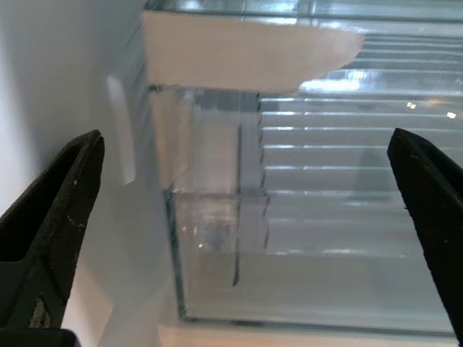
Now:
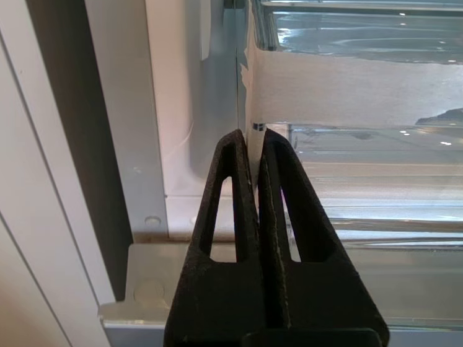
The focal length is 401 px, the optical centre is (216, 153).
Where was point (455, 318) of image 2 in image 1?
out of view
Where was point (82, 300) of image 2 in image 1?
out of view
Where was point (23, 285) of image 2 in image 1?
out of view
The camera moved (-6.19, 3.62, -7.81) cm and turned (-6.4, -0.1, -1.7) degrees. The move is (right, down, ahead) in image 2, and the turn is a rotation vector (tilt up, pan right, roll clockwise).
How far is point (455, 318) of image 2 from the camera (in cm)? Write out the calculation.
In image 1: out of view, so can't triangulate
Estimated depth: about 25.7 cm
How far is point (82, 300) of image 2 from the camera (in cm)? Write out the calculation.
In image 1: out of view, so can't triangulate
Estimated depth: about 41.7 cm
